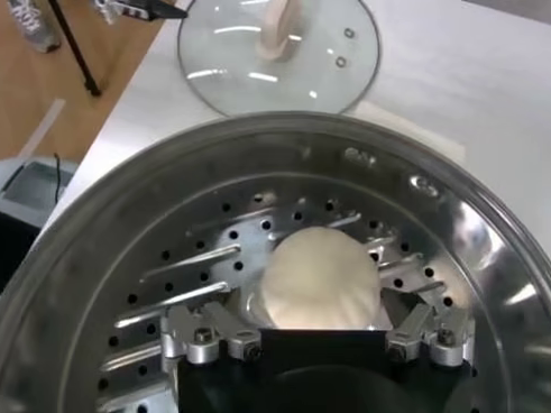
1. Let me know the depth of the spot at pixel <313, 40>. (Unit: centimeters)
Approximately 51.8 cm.
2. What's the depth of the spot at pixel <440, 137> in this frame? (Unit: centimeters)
Somewhere near 46.6 cm.
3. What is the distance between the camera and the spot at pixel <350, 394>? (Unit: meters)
Its depth is about 0.125 m.
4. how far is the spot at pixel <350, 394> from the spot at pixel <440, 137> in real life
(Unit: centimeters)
About 41.9 cm apart.
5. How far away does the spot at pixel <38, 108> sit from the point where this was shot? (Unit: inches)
About 54.0 in.
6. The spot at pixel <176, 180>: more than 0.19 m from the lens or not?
yes
